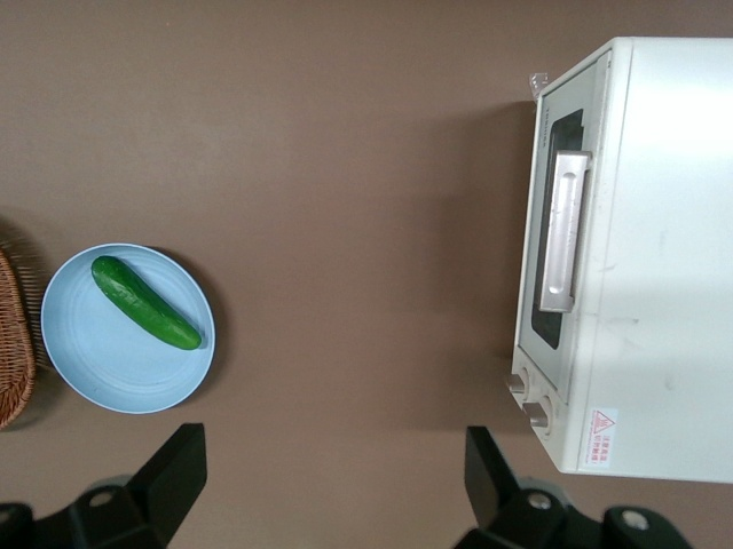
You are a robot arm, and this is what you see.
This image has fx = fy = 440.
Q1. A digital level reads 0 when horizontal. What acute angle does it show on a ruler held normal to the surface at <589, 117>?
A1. ~6°

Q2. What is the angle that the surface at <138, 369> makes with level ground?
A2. ~2°

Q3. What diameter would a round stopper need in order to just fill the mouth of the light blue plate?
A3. ~212 mm

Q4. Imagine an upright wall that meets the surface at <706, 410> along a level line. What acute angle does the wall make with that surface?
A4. ~88°

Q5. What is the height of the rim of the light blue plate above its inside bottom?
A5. ~17 mm

